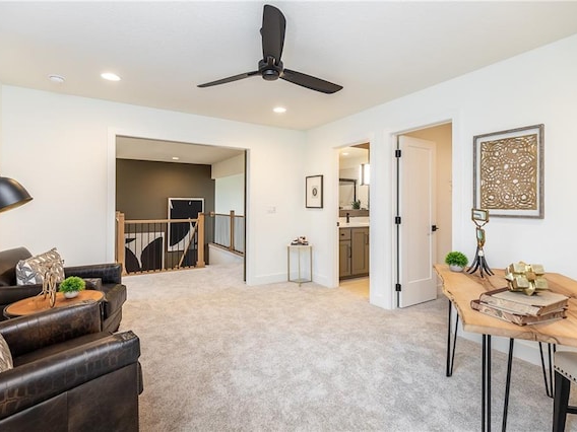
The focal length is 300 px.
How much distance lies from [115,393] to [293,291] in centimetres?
328

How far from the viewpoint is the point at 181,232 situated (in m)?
8.86

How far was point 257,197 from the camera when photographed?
474cm

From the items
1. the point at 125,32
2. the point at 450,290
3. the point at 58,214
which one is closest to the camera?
the point at 450,290

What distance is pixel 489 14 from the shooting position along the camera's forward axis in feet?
6.57

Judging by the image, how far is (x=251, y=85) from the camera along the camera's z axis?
3.10 metres

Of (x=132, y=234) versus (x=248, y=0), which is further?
(x=132, y=234)

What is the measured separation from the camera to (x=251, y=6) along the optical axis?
186 cm

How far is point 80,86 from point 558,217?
4.47 meters

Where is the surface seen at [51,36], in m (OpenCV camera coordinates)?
(-1.74, -1.32, 2.17)

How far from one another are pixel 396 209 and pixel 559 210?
5.13ft

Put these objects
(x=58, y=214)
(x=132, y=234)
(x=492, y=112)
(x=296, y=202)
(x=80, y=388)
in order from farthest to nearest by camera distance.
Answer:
(x=132, y=234) → (x=296, y=202) → (x=58, y=214) → (x=492, y=112) → (x=80, y=388)

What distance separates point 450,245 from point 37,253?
537 cm

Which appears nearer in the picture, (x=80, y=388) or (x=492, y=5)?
(x=80, y=388)

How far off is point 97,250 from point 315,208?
10.1 ft

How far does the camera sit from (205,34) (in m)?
2.18

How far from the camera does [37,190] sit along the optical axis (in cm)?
323

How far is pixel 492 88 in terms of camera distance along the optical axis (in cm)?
271

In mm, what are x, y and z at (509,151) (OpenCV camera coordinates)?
(1815, -532, 2567)

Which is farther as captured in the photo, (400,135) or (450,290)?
(400,135)

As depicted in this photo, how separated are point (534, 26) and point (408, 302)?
291cm

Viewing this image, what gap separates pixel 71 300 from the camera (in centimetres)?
213

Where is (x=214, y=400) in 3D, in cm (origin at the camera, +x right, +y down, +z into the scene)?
(-46, 116, 189)
